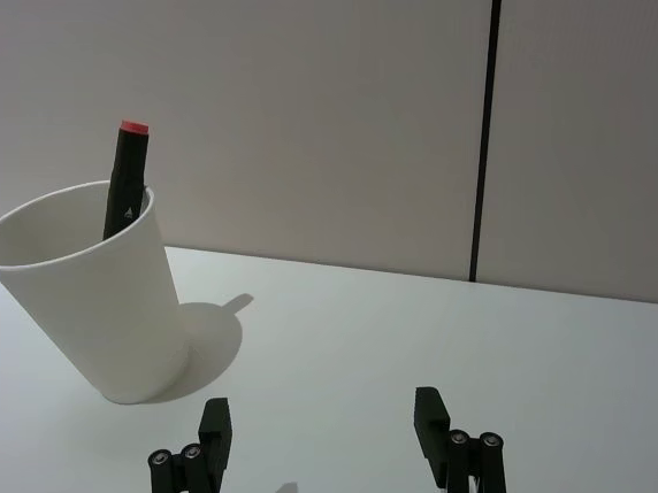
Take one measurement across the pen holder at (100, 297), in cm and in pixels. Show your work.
Real size ≈ 12.6 cm
Edges: (37, 199), (187, 357)
Size in pixels = √((187 - 37)² + (357 - 199)²) = 218 px
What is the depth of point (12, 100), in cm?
40.5
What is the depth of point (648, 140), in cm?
22.6
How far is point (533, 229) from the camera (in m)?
0.281
